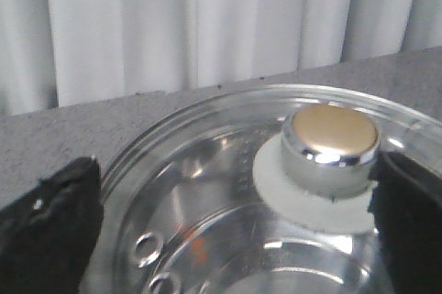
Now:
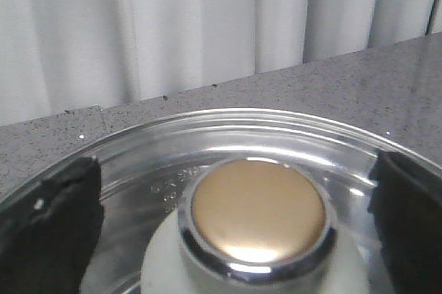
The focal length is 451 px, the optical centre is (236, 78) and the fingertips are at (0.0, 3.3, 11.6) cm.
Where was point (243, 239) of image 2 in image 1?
[325, 143]
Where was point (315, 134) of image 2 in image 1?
[358, 107]
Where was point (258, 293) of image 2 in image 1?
[333, 173]
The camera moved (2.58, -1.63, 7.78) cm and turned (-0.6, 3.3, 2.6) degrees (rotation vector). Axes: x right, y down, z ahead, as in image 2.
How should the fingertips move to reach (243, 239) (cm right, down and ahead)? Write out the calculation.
In image 1: (325, 143)
Lens distortion: small
Corrected for the turn = (325, 143) rotated by (0.6, -3.3, -2.6) degrees = (301, 134)
Parallax in y = 134 - 239 = -105 px
Pixels from centre = 134 - 78 = 56 px
Depth = (focal length * move down - pixels from centre * move ahead) / parallax = (451 * (-1.63) - 56 * 7.78) / (-105) = (-735.13 - 435.68) / (-105) = -1170.81 / (-105) = 11.2 cm
Right of the camera = (x - centre x) * depth / focal length = (243 - 236) * 11.2 / 451 = 0.2 cm
Down from the camera = (y - centre y) * depth / focal length = (239 - 78) * 11.2 / 451 = 4.0 cm
From the fingertips = (right, down, depth) - fingertips = (0.2, 4.0, 11.2) - (0.0, 3.3, 11.6) = (0.2, 0.7, -0.4) cm
Between the fingers? yes
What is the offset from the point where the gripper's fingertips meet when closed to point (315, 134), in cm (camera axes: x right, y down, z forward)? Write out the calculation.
In image 1: (358, 107)
Lens distortion: small
Corrected for the turn = (358, 107) rotated by (0.6, -3.3, -2.6) degrees = (332, 97)
Parallax in y = 97 - 134 = -37 px
Pixels from centre = 97 - 78 = 19 px
Depth = (focal length * move down - pixels from centre * move ahead) / parallax = (451 * (-1.63) - 19 * 7.78) / (-37) = (-735.13 - 147.82) / (-37) = -882.95 / (-37) = 23.9 cm
Right of the camera = (x - centre x) * depth / focal length = (315 - 236) * 23.9 / 451 = 4.2 cm
Down from the camera = (y - centre y) * depth / focal length = (134 - 78) * 23.9 / 451 = 3.0 cm
From the fingertips = (right, down, depth) - fingertips = (4.2, 3.0, 23.9) - (0.0, 3.3, 11.6) = (4.2, -0.3, 12.3) cm
Between the fingers? no
